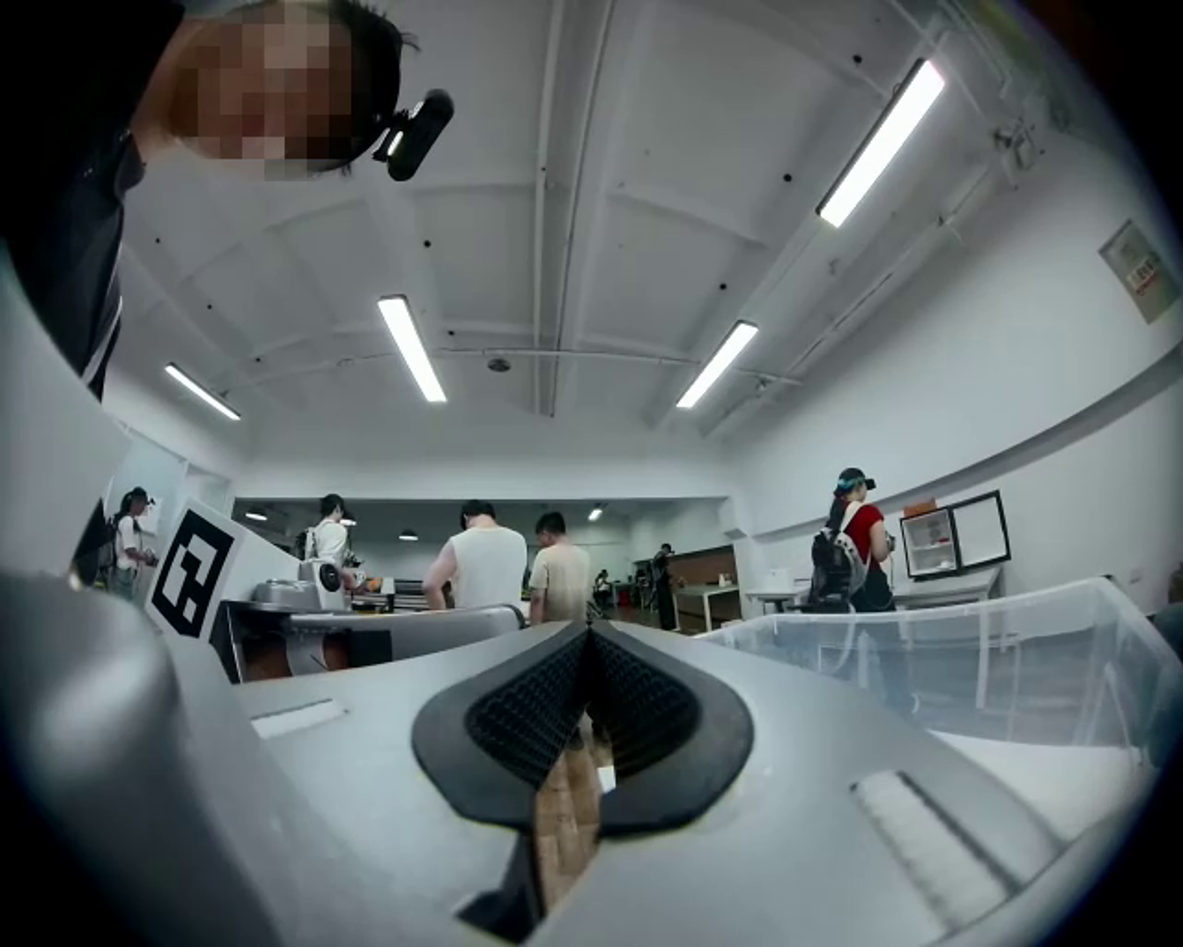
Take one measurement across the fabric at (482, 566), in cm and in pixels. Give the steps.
True span ≈ 34.2 cm
Edges: (456, 568), (525, 565)
Span in pixels = sqrt((525 - 456)^2 + (568 - 565)^2) = 69 px
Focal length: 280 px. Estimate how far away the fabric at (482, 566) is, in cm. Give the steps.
Distance = focal length * true span / span in pixels = 280 * 34.2 / 69 = 138.8 cm
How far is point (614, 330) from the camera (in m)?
2.516
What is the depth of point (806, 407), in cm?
259.0
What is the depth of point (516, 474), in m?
3.275
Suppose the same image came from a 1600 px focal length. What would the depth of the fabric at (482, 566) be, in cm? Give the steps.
Distance = focal length * true span / span in pixels = 1600 * 34.2 / 69 = 793.0 cm
